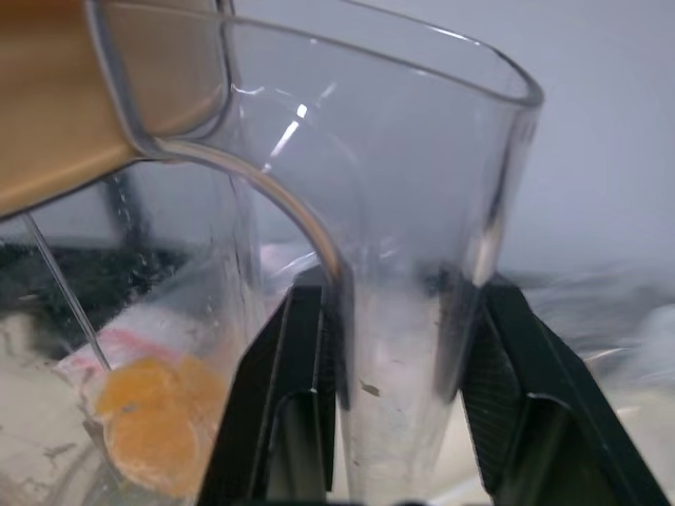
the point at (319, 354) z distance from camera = 0.068 metres
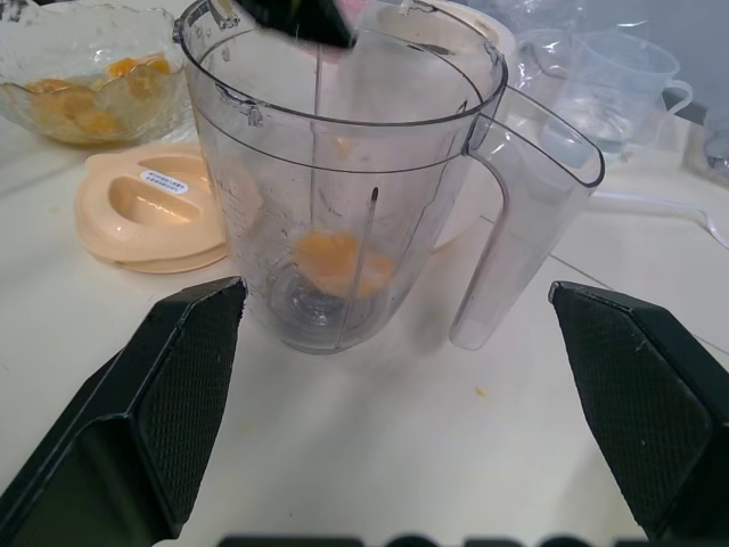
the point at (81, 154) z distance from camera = 0.374 metres
